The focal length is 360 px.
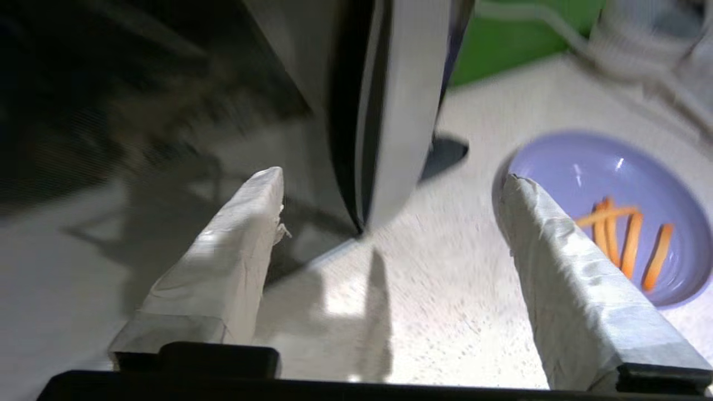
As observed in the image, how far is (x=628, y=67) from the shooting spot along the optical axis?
445 millimetres

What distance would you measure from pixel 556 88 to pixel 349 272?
1.236 feet

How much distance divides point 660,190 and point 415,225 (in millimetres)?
266

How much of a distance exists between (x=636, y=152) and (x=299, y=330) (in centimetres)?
39.8

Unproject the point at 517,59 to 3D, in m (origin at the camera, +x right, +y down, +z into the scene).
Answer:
(0.213, -0.192, 0.480)

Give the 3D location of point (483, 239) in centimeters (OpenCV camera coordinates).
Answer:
(12.1, 3.7, 34.8)

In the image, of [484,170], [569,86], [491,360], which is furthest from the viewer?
[569,86]

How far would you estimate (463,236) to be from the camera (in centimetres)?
35.0

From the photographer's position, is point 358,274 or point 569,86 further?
point 569,86

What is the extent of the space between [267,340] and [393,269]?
12.4 centimetres

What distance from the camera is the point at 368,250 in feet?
1.110

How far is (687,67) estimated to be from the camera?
428 millimetres

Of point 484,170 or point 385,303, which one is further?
point 484,170

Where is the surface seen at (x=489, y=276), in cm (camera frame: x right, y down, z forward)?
(12.0, 6.9, 33.0)

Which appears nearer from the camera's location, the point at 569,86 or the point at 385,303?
the point at 385,303

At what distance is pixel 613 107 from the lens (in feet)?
1.520

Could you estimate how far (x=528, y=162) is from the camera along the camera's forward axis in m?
0.375

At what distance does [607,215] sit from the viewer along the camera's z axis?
0.357m

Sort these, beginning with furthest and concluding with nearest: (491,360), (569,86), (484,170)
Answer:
(569,86) → (484,170) → (491,360)

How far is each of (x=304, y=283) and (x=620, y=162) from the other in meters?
0.363

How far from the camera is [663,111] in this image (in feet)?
1.506

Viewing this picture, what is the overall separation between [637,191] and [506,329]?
22.2cm

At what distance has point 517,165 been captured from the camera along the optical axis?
14.55 inches
